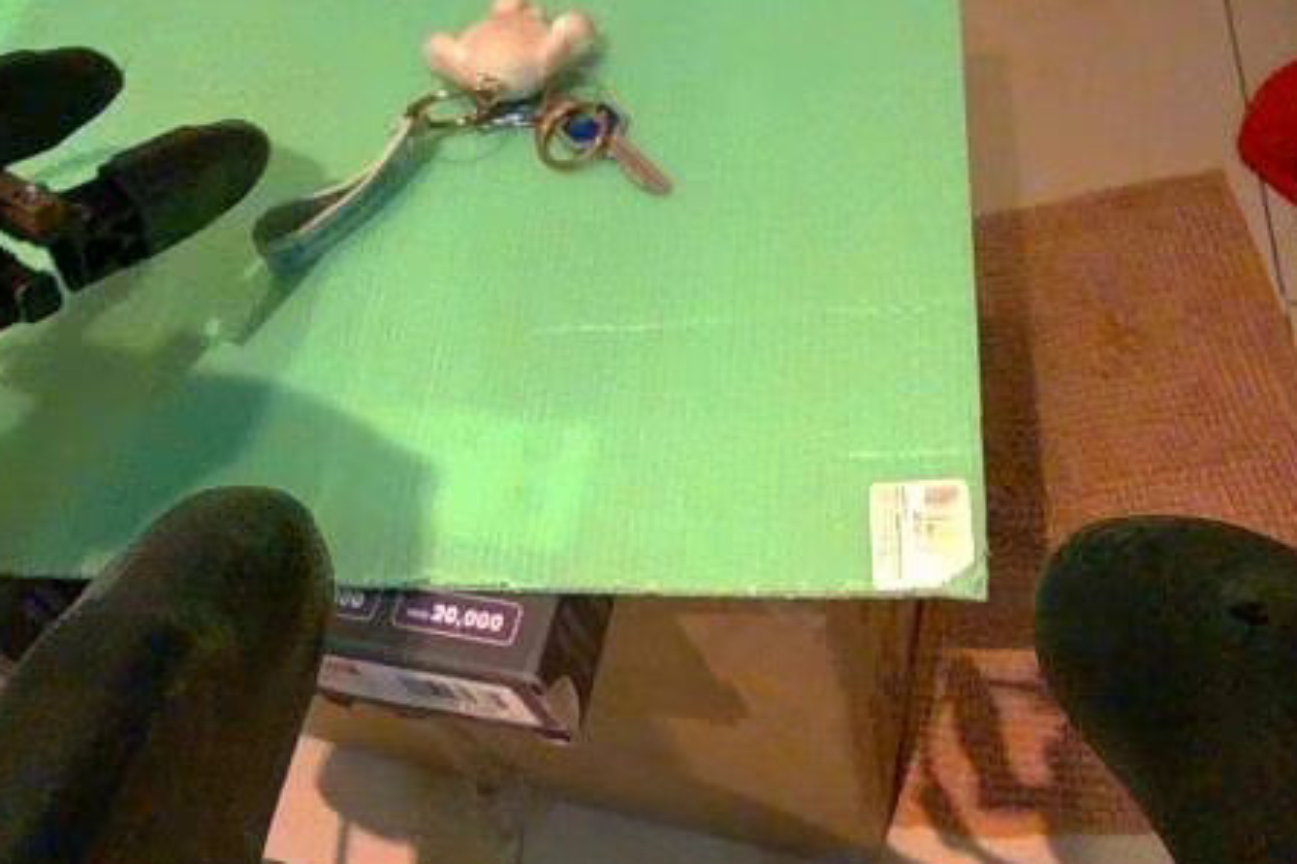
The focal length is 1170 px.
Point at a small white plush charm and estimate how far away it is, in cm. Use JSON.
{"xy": [510, 50], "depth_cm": 35.7}
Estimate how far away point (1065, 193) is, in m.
0.92
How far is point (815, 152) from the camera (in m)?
0.34
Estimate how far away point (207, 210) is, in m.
0.34
